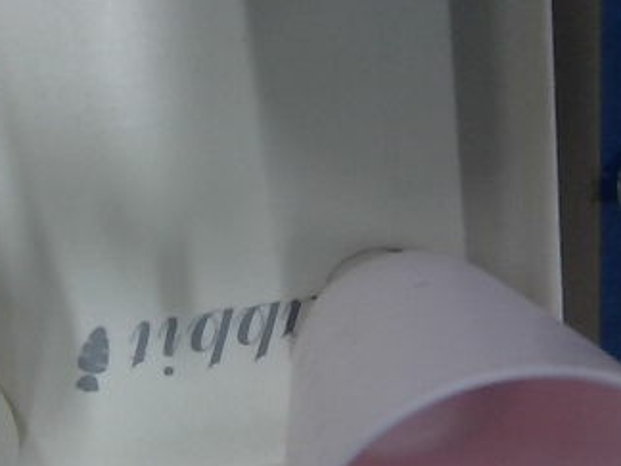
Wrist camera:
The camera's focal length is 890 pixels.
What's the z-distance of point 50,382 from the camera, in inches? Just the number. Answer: 8.6
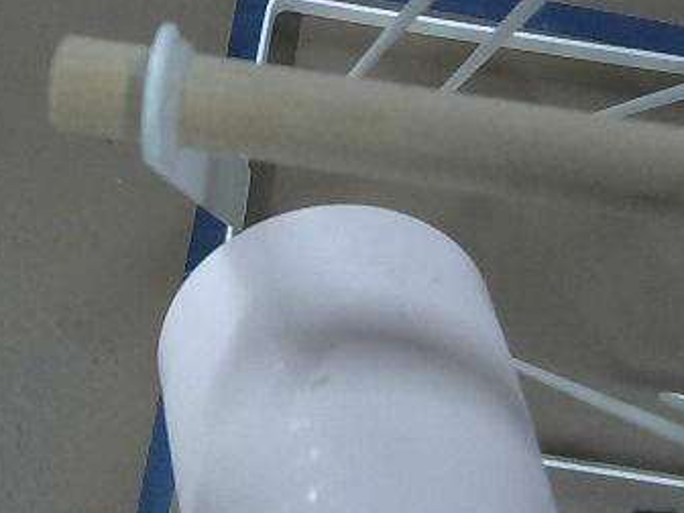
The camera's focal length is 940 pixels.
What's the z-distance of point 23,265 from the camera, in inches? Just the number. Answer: 11.7
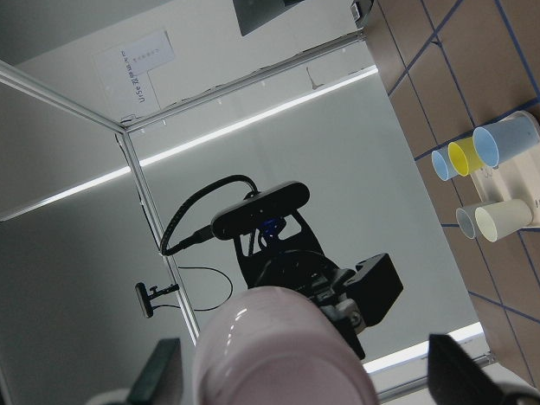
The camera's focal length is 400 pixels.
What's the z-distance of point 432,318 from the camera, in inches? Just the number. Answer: 85.5
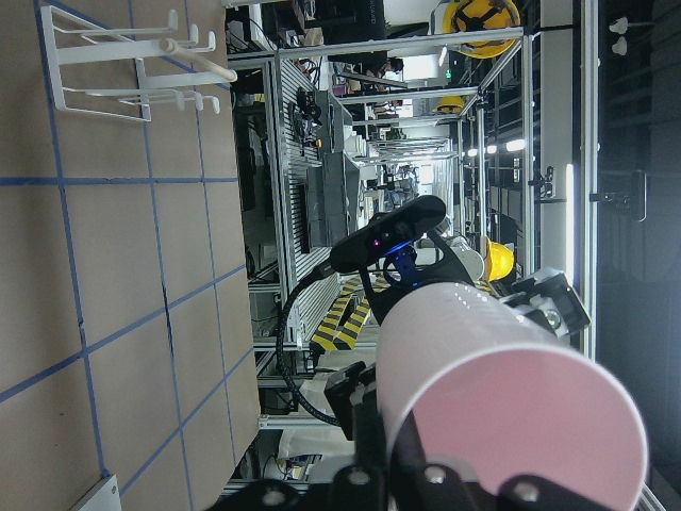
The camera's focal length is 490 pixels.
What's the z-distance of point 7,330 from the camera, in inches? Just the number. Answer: 22.2
